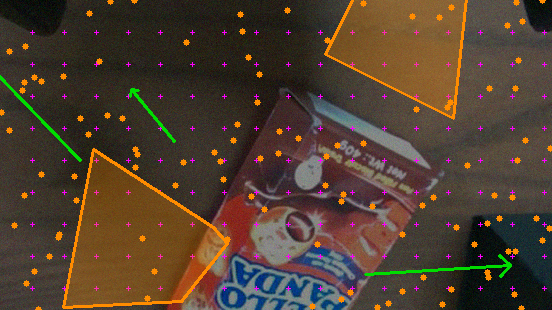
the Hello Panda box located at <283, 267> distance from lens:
19 cm
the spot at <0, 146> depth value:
21 cm
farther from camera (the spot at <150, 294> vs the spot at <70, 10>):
the spot at <150, 294>
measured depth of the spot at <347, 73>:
21 cm
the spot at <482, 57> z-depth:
20 cm
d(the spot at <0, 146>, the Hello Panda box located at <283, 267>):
13 cm
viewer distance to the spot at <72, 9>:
19 cm
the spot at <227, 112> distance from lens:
21 cm
